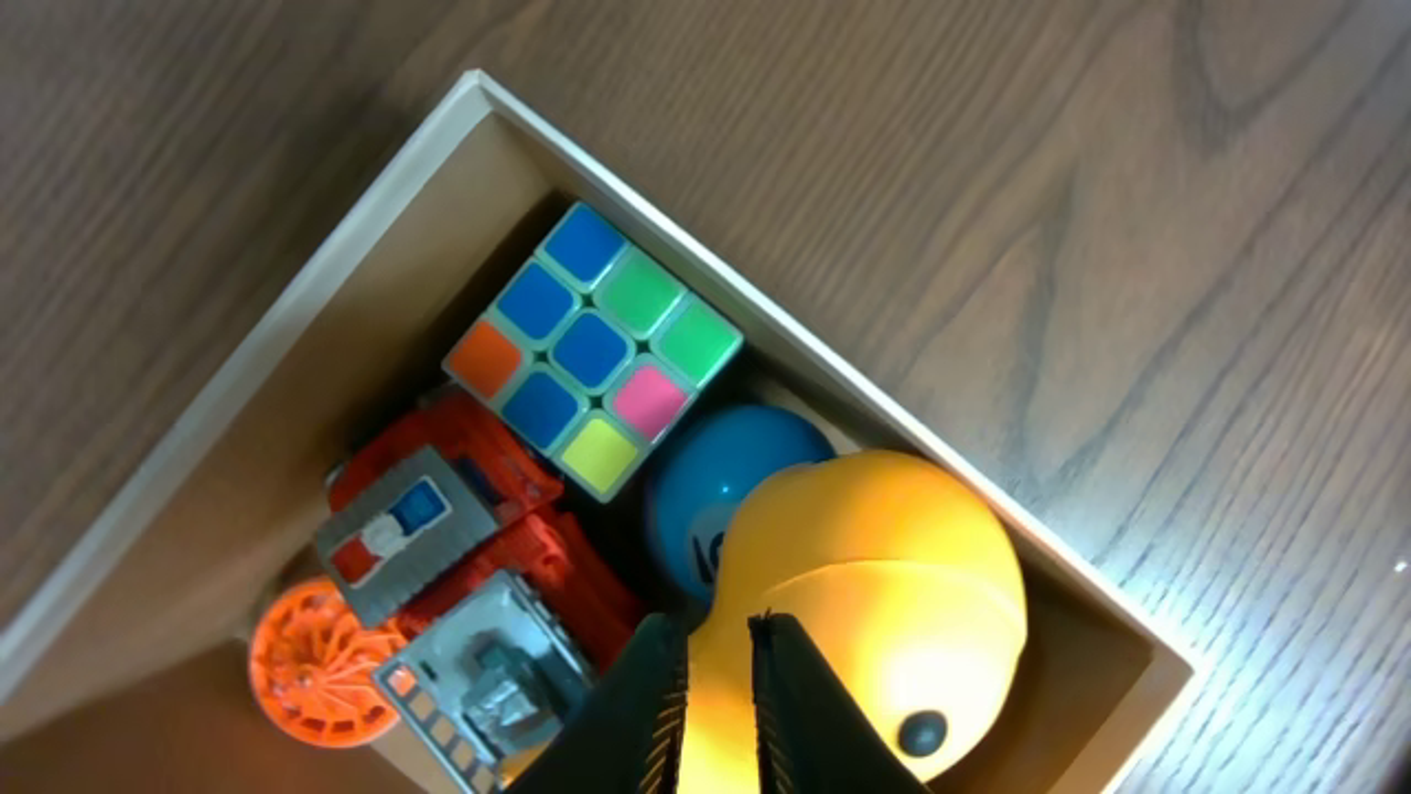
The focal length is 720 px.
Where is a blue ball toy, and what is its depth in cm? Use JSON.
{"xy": [752, 440], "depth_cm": 18.3}
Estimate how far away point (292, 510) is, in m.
0.202
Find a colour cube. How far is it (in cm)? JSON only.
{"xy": [596, 349], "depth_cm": 18.0}
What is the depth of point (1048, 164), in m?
0.243
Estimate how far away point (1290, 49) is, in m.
0.244
